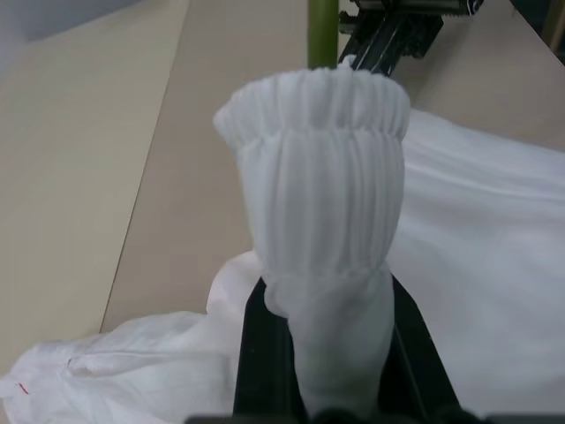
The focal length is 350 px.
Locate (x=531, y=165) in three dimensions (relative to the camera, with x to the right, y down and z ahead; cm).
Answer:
(15.7, -3.0, 21.6)

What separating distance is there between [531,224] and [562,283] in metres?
0.036

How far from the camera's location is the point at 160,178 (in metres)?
0.328

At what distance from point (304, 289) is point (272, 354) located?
1.3 cm

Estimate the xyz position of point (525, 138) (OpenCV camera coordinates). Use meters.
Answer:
(0.166, -0.051, 0.233)

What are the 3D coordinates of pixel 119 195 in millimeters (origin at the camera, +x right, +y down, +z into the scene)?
(-156, -17, 336)

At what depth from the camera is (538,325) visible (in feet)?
0.568

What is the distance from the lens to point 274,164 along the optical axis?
61 millimetres

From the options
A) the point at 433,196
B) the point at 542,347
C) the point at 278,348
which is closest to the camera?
the point at 278,348

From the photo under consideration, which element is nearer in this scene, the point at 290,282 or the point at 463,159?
the point at 290,282

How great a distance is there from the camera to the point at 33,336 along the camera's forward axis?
27.4 centimetres

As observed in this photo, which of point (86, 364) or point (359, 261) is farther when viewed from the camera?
point (86, 364)

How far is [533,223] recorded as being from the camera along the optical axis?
0.199m

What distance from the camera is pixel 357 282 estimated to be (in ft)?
0.205

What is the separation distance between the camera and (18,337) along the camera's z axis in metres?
0.279

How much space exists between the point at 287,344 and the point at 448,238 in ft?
0.584

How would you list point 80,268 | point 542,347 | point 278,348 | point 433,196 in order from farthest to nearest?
point 80,268 → point 433,196 → point 542,347 → point 278,348

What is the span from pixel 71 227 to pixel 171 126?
0.469 feet

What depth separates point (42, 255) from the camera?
1.071 feet

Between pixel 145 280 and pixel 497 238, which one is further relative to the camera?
pixel 145 280

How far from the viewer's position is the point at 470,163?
23.0 centimetres

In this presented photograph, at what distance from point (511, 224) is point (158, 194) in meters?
0.271

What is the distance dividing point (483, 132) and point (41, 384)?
325 millimetres
